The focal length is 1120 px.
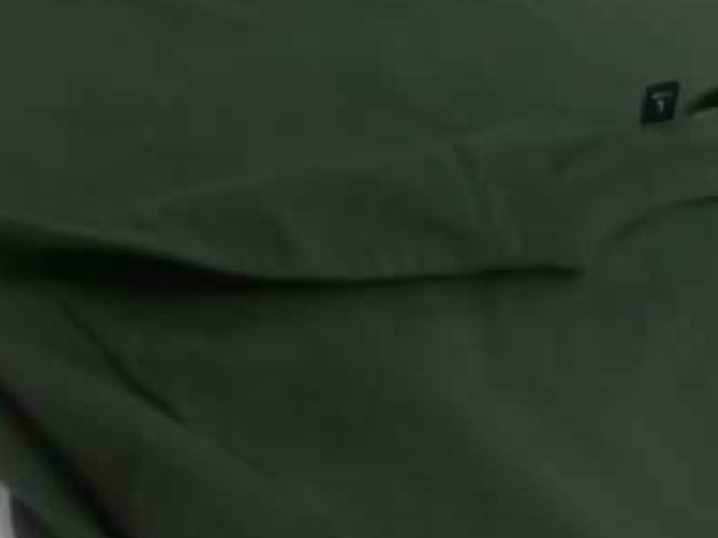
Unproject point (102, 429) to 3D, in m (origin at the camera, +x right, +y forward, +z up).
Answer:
(-0.060, 0.261, -0.038)

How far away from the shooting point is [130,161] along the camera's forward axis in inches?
13.77

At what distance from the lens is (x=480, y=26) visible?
48.7 cm

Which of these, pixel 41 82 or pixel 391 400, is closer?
pixel 391 400

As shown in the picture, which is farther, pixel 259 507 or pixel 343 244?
pixel 343 244

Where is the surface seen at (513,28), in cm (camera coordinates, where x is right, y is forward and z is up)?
(6.6, 49.4, 10.4)

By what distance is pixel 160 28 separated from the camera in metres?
0.416

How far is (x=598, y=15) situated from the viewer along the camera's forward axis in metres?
0.526

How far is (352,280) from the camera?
0.331 m

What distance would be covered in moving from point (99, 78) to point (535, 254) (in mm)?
158

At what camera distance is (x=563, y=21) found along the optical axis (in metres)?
0.511

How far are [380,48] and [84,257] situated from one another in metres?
0.187

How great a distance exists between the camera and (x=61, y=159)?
34.1 cm

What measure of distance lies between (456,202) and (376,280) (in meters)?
0.049

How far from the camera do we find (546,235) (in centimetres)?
37.3

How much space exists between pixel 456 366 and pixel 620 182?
5.05 inches

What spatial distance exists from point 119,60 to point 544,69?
0.179 meters

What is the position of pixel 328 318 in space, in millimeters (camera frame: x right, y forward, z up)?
(-9, 318, -14)

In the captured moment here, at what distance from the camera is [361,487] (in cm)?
27.5

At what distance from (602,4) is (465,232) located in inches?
8.74

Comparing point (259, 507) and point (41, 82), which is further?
point (41, 82)
